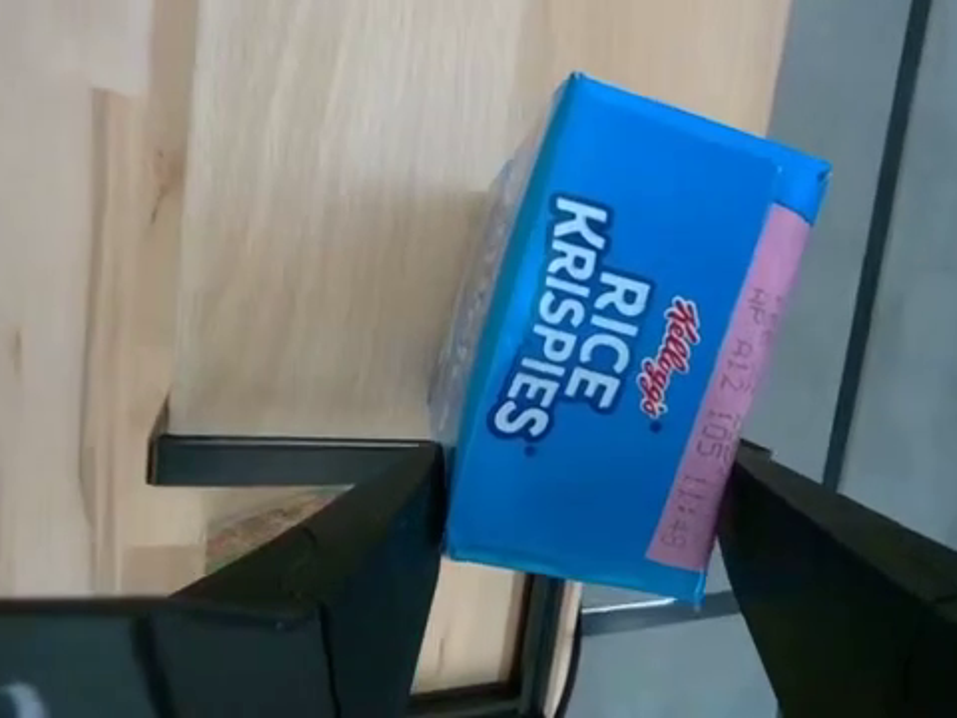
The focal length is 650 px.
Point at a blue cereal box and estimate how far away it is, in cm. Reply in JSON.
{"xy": [627, 282], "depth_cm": 9.0}
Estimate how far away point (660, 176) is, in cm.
8.9
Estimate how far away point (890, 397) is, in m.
1.768
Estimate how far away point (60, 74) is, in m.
0.272
